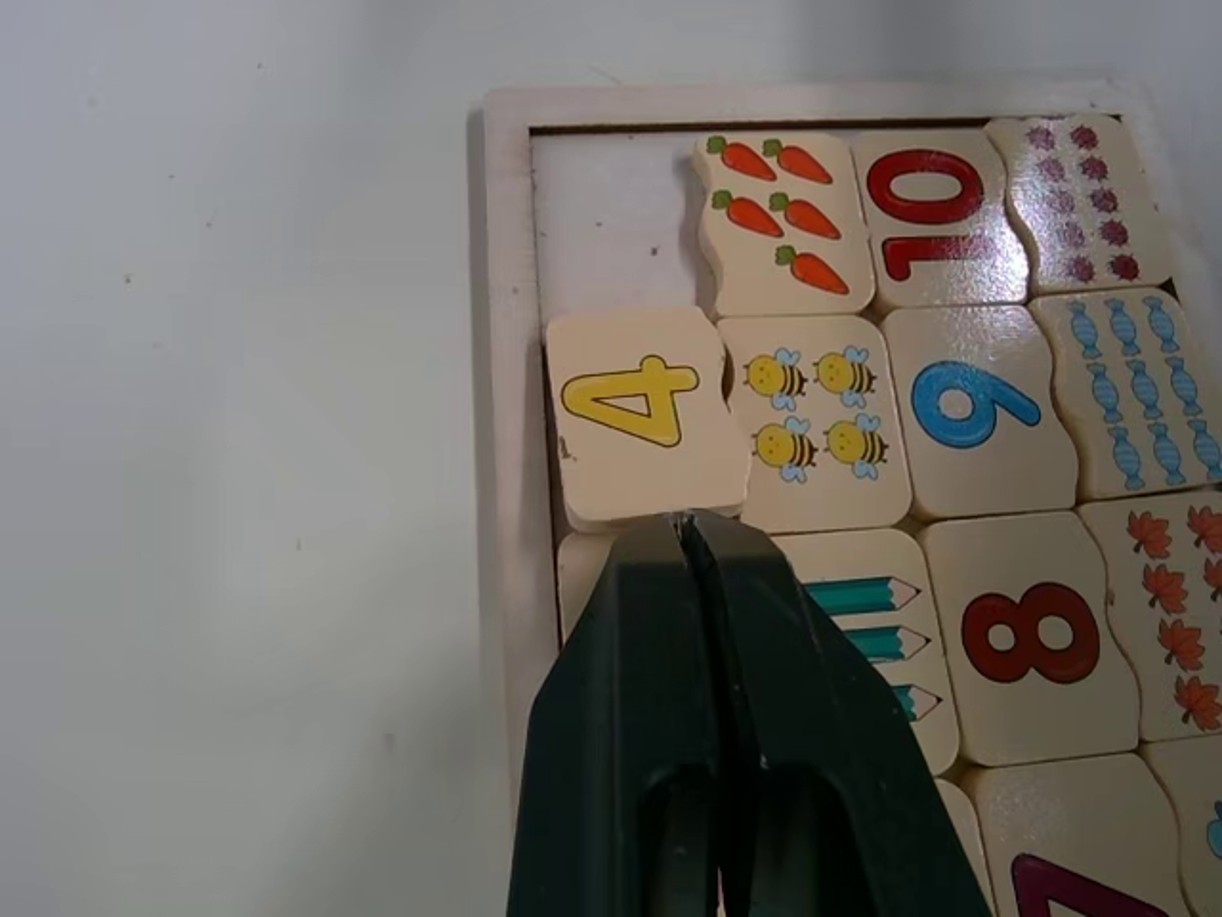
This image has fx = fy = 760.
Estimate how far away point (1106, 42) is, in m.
0.151
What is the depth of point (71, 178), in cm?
12.9
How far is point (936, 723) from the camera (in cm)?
10.6
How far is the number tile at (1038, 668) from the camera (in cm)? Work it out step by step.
Actual size ≈ 3.5 cm
Endpoints: (1008, 517), (1057, 757)
Size in pixels = √((1057 - 1008)² + (757 - 517)²) = 245 px
Distance from the camera = focal length · actual size / size in pixels = 760 · 3.5 / 245 = 10.9 cm
